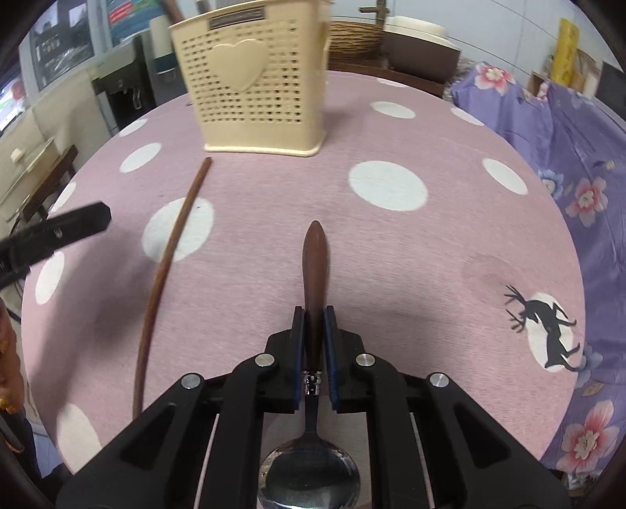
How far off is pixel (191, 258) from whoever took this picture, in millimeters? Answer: 154
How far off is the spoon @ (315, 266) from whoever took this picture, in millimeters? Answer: 144
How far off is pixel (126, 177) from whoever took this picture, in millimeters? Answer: 225
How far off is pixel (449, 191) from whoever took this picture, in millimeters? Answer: 195
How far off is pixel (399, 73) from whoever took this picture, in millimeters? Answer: 520
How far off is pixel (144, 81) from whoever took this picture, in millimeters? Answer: 526
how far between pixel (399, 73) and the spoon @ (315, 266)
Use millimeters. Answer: 694
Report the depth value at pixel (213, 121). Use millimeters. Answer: 207
